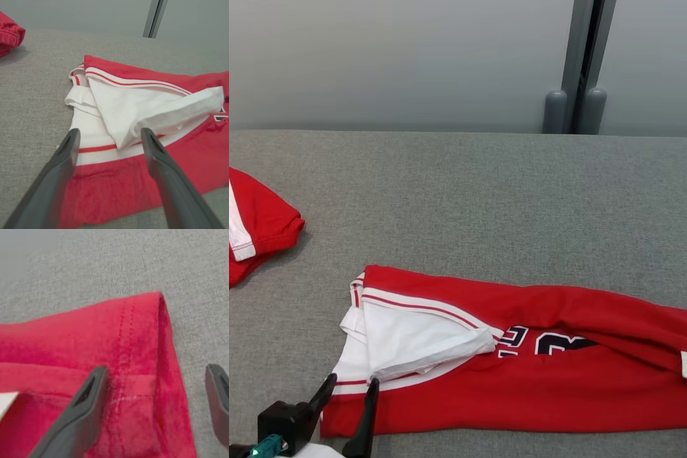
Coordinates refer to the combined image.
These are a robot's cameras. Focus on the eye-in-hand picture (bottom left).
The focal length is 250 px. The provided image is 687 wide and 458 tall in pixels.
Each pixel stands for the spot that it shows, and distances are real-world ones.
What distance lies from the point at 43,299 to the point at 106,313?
8.7 cm

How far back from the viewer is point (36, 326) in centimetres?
13.5

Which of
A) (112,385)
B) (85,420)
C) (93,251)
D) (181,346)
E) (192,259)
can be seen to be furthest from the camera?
(93,251)

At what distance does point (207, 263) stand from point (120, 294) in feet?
0.207

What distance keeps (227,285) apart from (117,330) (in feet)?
0.254

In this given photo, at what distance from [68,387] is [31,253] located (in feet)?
0.621

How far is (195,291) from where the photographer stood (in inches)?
5.69

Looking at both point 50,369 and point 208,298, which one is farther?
point 208,298

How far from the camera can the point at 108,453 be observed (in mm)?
96

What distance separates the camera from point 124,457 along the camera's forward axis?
0.095m

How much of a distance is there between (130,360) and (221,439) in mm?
47

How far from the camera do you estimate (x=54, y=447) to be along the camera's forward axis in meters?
0.072

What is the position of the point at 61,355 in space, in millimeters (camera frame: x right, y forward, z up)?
(-24, 120, -6)

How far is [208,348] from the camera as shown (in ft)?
0.390

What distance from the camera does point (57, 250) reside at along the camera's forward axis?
0.238 m

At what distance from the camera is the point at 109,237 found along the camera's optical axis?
0.222 meters

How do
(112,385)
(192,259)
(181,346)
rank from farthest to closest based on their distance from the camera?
(192,259), (181,346), (112,385)

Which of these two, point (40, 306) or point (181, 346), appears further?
point (40, 306)

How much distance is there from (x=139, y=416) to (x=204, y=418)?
0.028m

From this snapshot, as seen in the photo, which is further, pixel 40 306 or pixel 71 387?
pixel 40 306

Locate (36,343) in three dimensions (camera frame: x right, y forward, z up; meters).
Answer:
(-0.037, 0.126, 0.000)

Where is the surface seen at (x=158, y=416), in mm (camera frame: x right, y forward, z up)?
(18, 100, -29)

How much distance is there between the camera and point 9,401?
0.360 feet
